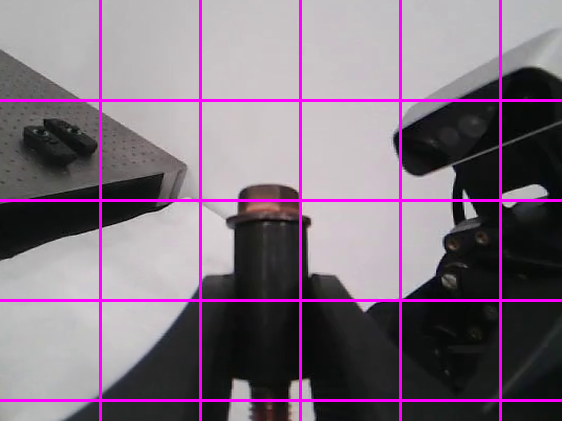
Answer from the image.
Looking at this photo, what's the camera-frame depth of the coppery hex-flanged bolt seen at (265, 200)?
118 mm

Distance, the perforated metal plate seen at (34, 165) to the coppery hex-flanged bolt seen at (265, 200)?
687 mm

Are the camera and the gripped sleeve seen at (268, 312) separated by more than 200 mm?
Nope

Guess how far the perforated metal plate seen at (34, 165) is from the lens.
712 mm

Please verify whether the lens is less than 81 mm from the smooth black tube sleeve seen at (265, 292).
Nope

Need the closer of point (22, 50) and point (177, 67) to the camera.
Point (177, 67)

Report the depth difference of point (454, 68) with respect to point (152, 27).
-209 mm

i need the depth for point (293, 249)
115 mm

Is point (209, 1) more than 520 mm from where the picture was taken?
Yep

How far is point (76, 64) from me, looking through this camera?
999 mm

